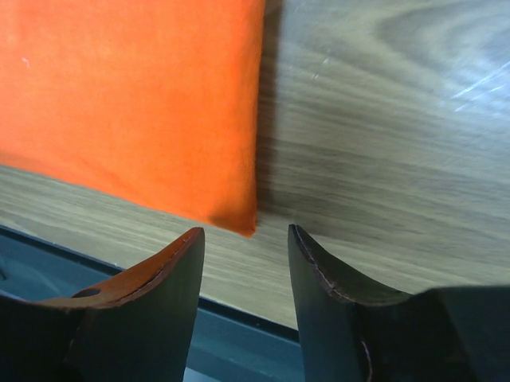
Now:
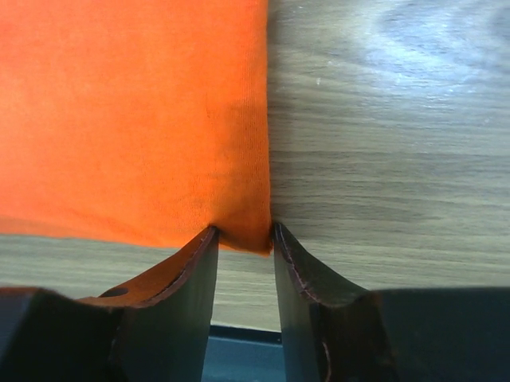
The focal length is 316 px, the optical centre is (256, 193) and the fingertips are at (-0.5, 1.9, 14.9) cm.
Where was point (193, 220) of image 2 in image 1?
[186, 189]
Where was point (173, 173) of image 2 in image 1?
[172, 143]
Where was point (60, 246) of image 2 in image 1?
[74, 193]
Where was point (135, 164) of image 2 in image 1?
[140, 128]
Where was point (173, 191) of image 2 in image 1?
[170, 159]
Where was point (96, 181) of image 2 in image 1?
[105, 137]
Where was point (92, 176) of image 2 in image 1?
[103, 132]
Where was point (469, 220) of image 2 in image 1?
[448, 240]
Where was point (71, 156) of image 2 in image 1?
[90, 109]
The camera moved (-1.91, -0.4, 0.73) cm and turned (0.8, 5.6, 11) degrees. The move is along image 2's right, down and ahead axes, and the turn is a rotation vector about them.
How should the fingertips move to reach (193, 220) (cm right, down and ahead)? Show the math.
Same point in image 1: (186, 189)
Lens distortion: small
Without the rotation = (186, 189) rotated by (-0.8, -5.6, -11) degrees = (154, 210)
Shift in x = 154 − 193 = -39 px
Pixels from centre = 154 − 256 = -102 px
Depth = (focal length × move right − pixels from centre × move ahead) ÷ shift = (316 × (-1.91) − (-102) × 0.73) ÷ (-39) = (-603.56 − (-74.46)) ÷ (-39) = -529.1 ÷ (-39) = 13.6 cm
Right of the camera = (x − centre x) × depth ÷ focal length = (193 − 256) × 13.6 ÷ 316 = -2.7 cm
Down from the camera = (y − centre y) × depth ÷ focal length = (220 − 193) × 13.6 ÷ 316 = 1.2 cm
Offset = (right, down, depth) − fingertips = (-2.7, 1.2, 13.6) − (-0.5, 1.9, 14.9) = (-2.2, -0.7, -1.3) cm
Would the fingertips close on that exact spot? maybe
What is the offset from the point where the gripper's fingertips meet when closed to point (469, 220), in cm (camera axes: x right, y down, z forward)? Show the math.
Same point in image 1: (448, 240)
Lens distortion: small
Without the rotation = (448, 240) rotated by (-0.8, -5.6, -11) degrees = (414, 209)
Shift in x = 414 − 469 = -55 px
Pixels from centre = 414 − 256 = 158 px
Depth = (focal length × move right − pixels from centre × move ahead) ÷ shift = (316 × (-1.91) − 158 × 0.73) ÷ (-55) = (-603.56 − 115.34) ÷ (-55) = -718.9 ÷ (-55) = 13.1 cm
Right of the camera ≈ 9.0 cm
Down from the camera ≈ 1.1 cm
Offset = (right, down, depth) − fingertips = (9.0, 1.1, 13.1) − (-0.5, 1.9, 14.9) = (9.5, -0.8, -1.8) cm
Would the fingertips close on that exact spot? no
